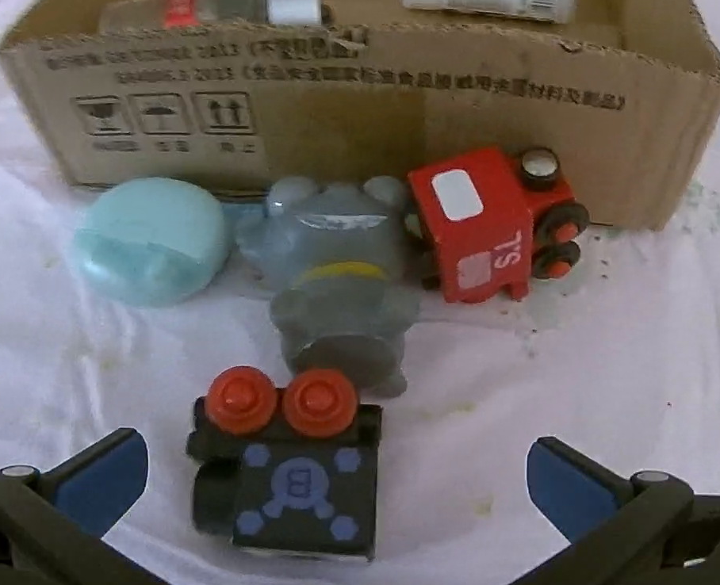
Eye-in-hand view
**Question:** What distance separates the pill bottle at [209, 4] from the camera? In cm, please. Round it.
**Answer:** The depth is 21 centimetres.

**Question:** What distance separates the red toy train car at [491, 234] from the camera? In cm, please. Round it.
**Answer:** The depth is 16 centimetres.

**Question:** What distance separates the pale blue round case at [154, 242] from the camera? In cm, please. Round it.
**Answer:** The depth is 19 centimetres.

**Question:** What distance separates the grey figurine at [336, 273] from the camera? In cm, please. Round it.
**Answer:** The depth is 16 centimetres.

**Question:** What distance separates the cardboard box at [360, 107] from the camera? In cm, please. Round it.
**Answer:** The depth is 18 centimetres.

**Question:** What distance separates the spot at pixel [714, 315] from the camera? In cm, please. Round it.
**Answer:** The depth is 19 centimetres.

